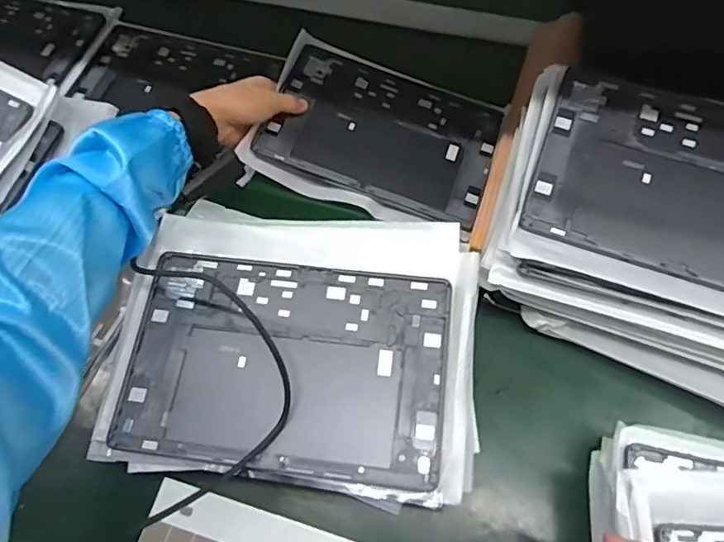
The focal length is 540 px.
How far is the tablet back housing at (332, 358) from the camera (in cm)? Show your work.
Opposite edges: (134, 343), (445, 384)
Actual size ≈ 25.5 cm
Size in pixels = √((445 - 134)² + (384 - 343)²) = 314 px
Depth = focal length × actual size / size in pixels = 540 × 25.5 / 314 = 43.9 cm
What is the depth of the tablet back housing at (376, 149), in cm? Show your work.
Opposite edges: (256, 131), (478, 208)
Actual size ≈ 26.3 cm
Size in pixels = √((478 - 256)² + (208 - 131)²) = 235 px
Depth = focal length × actual size / size in pixels = 540 × 26.3 / 235 = 60.4 cm
